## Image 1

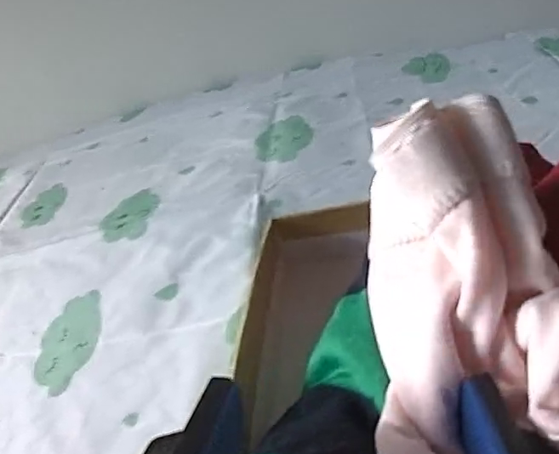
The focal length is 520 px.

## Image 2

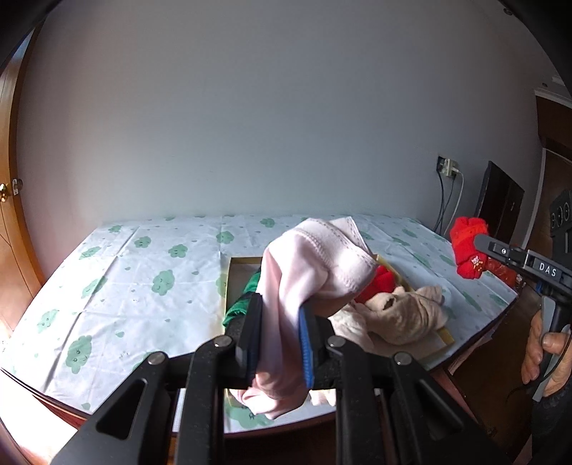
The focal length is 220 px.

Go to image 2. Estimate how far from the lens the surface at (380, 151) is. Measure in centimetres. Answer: 68.1
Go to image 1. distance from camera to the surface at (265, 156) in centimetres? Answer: 36.0
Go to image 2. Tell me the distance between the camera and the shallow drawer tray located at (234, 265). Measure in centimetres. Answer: 39.8
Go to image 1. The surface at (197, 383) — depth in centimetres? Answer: 20.9
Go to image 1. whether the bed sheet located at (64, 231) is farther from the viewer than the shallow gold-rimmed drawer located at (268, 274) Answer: Yes.
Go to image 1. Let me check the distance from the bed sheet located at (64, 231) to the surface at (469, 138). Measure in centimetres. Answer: 31.0
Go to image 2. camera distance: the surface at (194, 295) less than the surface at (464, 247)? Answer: No.
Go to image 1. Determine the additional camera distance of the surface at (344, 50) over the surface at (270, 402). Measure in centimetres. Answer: 30.3
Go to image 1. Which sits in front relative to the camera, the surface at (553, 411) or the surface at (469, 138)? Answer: surface at (553, 411)
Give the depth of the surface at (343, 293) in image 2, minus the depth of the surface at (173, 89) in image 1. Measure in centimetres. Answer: -39.9
